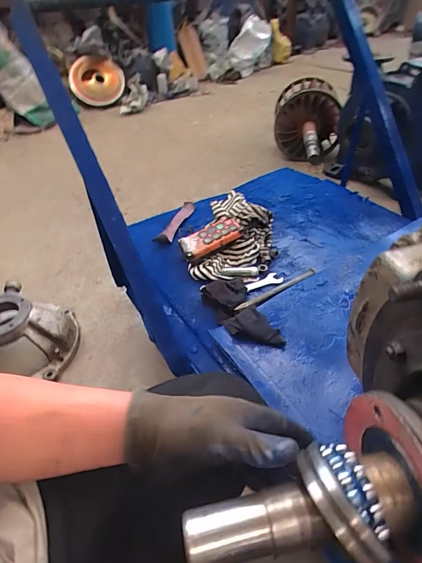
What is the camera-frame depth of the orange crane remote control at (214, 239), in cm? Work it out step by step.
Opposite edges: (182, 252), (239, 223)
True span across the line of sight ≈ 16.5 cm
Apparent span = √((239 − 182)² + (252 − 223)²) = 64 px
Focal length ≈ 360 px
Depth = focal length × true span ÷ apparent span = 360 × 16.5 ÷ 64 = 92.8 cm
